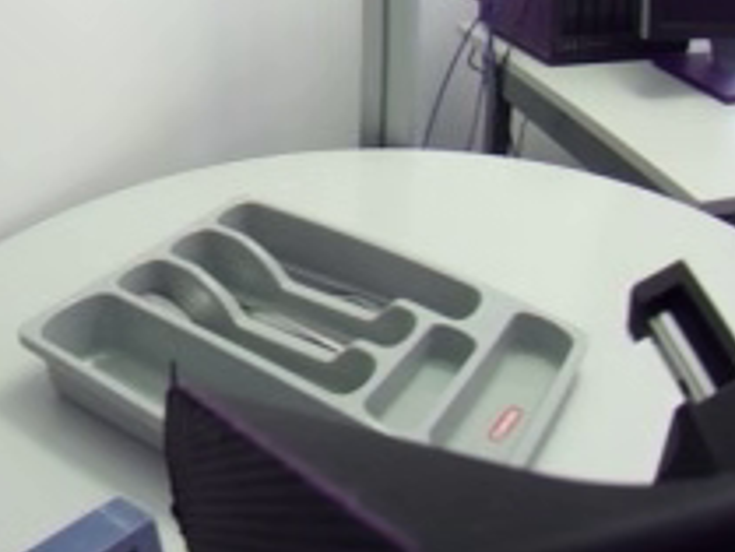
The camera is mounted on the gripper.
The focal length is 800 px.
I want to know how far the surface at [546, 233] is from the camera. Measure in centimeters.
85.3 cm.
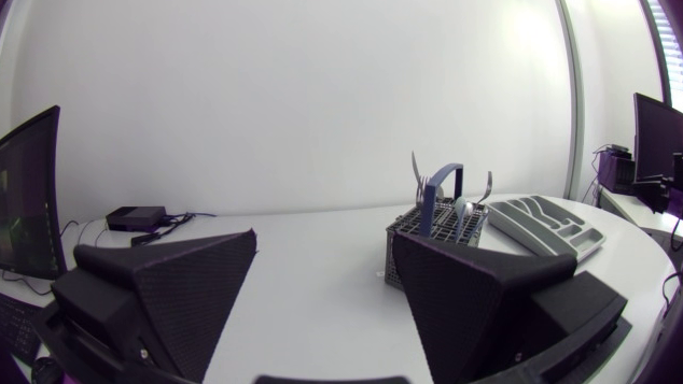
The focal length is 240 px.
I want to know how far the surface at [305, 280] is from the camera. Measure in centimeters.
46.5 cm.
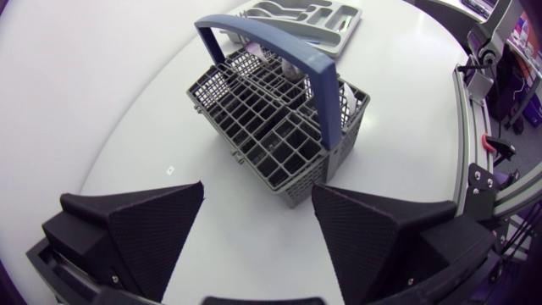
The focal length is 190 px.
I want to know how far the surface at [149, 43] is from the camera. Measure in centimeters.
53.6 cm.
